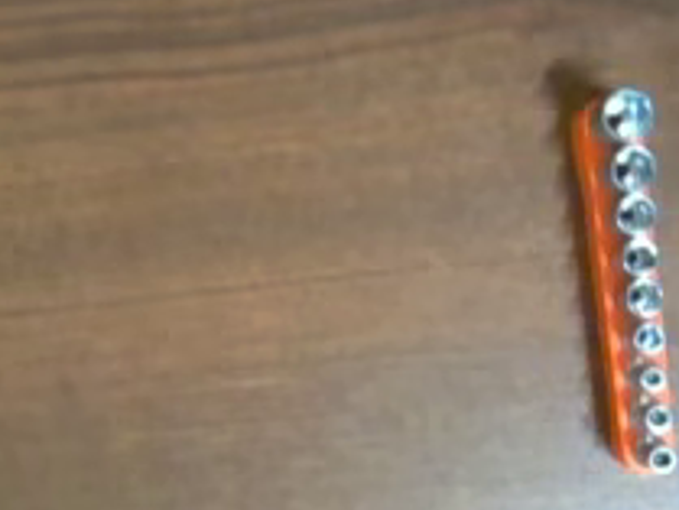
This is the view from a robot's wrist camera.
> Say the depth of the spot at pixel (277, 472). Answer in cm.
35.5 cm
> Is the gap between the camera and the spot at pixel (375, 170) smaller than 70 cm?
Yes
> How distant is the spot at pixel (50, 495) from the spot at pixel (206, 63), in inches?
6.1 in
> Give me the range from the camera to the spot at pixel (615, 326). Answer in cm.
36.1 cm
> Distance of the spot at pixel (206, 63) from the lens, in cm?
35.5 cm
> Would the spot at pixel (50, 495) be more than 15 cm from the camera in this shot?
Yes
